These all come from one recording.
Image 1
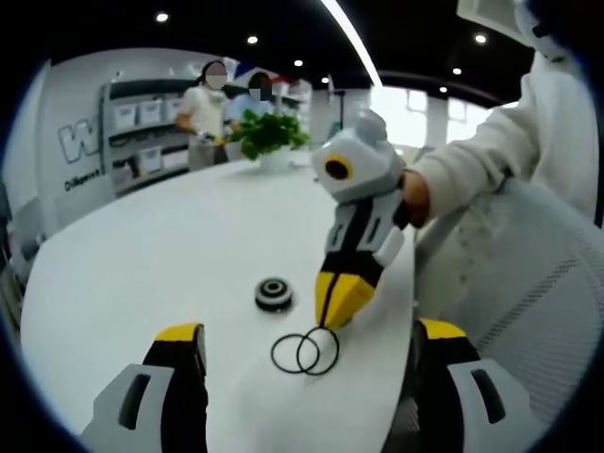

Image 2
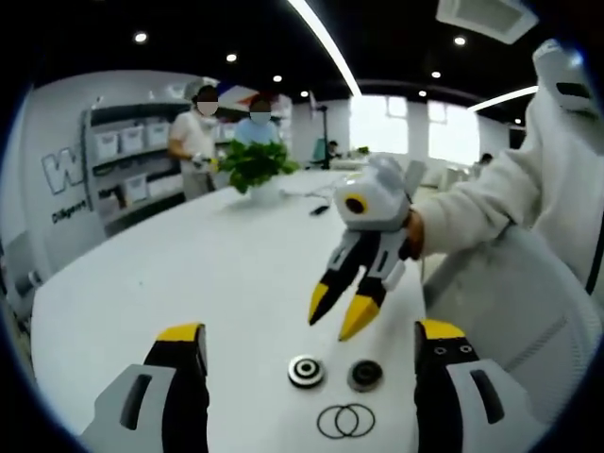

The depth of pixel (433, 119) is 148 inches.
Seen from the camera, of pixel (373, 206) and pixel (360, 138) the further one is pixel (360, 138).
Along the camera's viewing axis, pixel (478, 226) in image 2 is 9 inches out.
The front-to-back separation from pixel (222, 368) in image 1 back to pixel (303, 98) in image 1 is 149 inches.
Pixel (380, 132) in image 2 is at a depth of 172 inches.
